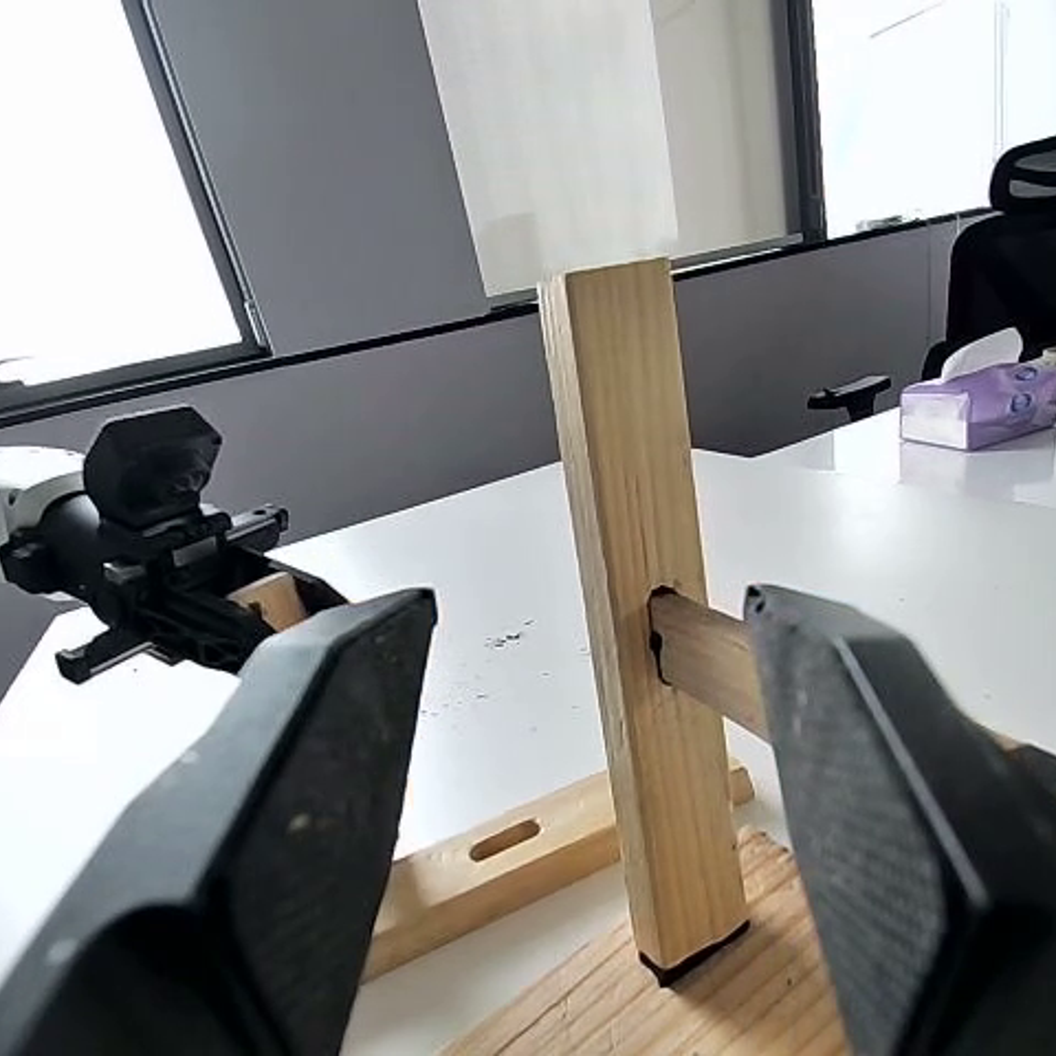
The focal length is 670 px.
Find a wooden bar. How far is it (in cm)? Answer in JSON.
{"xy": [608, 317], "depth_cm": 18.1}
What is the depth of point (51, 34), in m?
1.147
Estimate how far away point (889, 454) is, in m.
0.722
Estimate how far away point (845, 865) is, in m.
0.073
